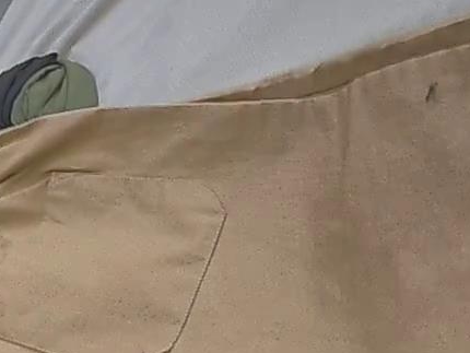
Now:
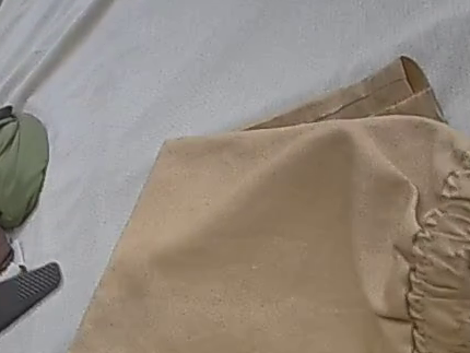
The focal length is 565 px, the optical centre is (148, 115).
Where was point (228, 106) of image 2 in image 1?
[306, 45]
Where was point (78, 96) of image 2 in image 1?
[130, 42]
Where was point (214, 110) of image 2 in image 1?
[290, 50]
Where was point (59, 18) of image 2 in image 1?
out of view
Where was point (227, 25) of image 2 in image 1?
out of view
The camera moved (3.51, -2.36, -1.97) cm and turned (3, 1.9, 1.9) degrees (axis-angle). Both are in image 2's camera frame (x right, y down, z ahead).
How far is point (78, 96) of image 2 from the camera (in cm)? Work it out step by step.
Match in image 1: (130, 42)
Lens distortion: small
Without the rotation = (130, 42) rotated by (-3, -1.9, -1.9) degrees = (109, 73)
Shift in x = 109 - 78 = 31 px
Pixels from centre = 109 - 148 = -39 px
Depth = (focal length × move right - pixels from centre × move ahead) / shift = (565 × 3.51 - (-39) × (-1.97)) / 31 = (1983.15 - 76.83) / 31 = 1906.32 / 31 = 61.5 cm
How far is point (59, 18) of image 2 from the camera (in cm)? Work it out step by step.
Match in image 1: out of view, so can't triangulate
Estimated depth ≈ 82.1 cm
